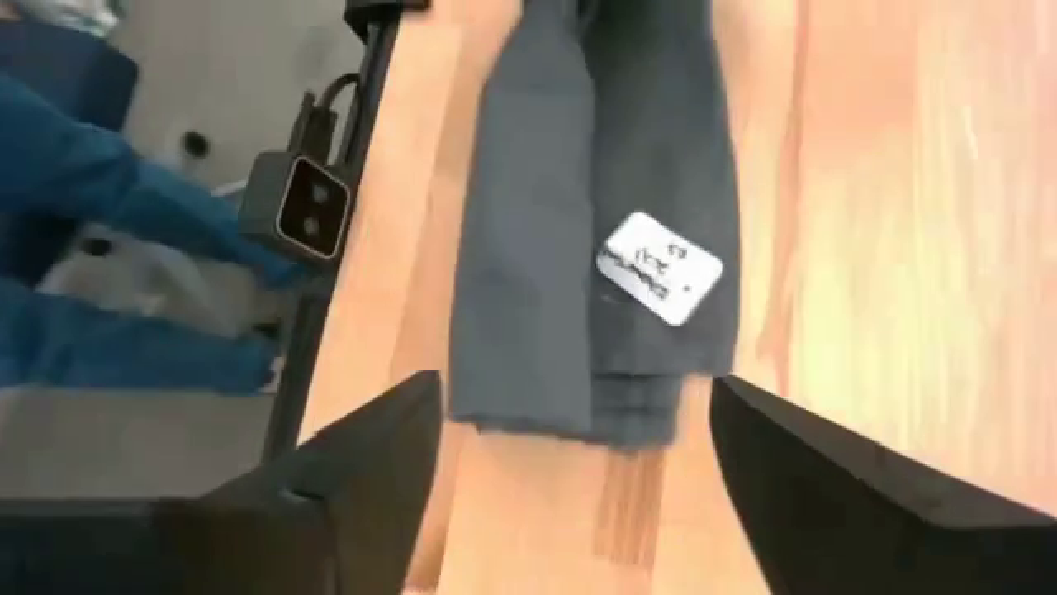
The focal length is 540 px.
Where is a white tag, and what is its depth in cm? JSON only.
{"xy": [663, 266], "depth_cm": 24.5}
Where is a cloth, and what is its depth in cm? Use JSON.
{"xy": [603, 134], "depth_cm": 27.0}
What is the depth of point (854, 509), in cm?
6.5
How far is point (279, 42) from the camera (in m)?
1.416
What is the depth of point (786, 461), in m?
0.079
